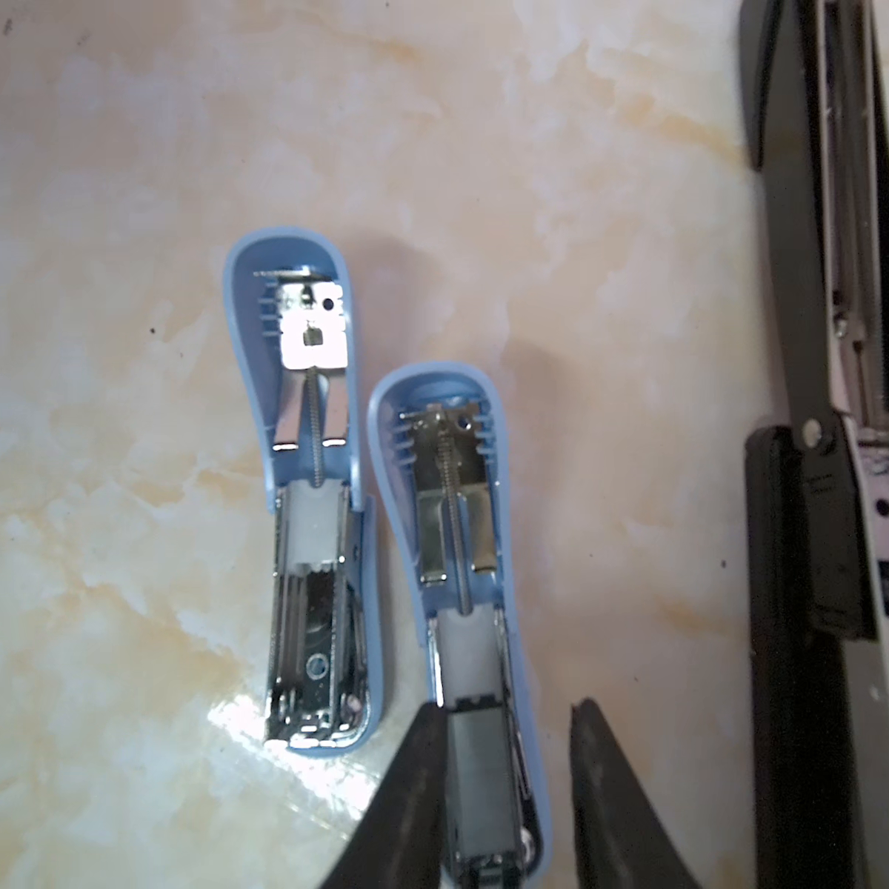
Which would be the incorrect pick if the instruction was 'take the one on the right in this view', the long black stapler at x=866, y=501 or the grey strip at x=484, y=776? the grey strip
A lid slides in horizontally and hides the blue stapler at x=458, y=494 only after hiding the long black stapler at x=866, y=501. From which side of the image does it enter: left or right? right
